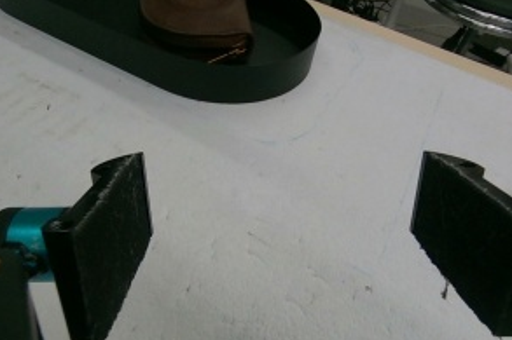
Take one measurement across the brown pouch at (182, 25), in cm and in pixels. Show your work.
Physical size ≈ 7.7 cm
Edge pixels: (145, 25), (250, 25)
Apparent size = 250 − 145 = 105 px
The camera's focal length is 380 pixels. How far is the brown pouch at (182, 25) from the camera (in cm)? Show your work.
Distance = focal length × physical size / apparent size = 380 × 7.7 / 105 = 27.9 cm
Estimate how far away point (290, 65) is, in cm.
25.9
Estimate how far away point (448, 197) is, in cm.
9.5
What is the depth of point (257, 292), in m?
0.174
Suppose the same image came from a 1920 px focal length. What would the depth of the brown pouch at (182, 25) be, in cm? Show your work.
Distance = focal length × physical size / apparent size = 1920 × 7.7 / 105 = 140.8 cm
